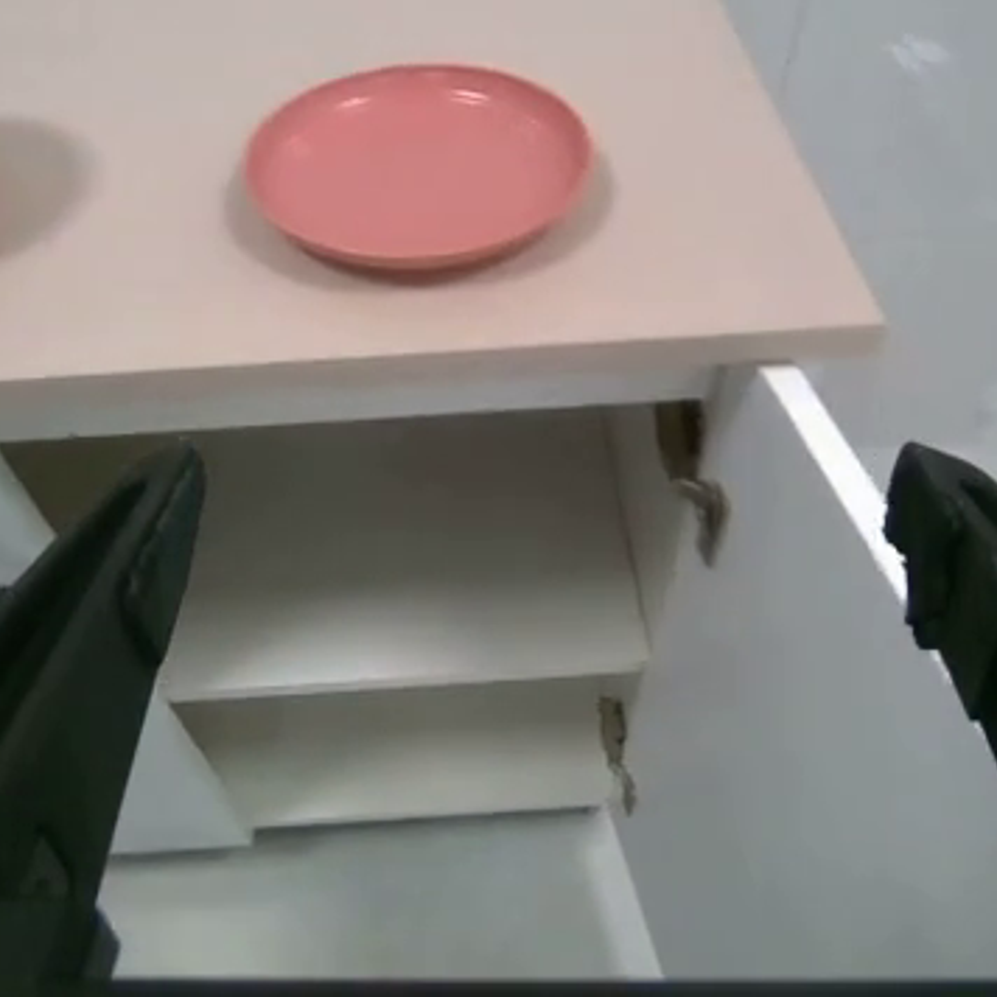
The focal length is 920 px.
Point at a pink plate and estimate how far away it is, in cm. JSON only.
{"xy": [421, 161], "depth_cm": 47.4}
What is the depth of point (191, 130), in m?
0.498
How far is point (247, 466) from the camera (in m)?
0.814
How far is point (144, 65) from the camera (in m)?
0.548
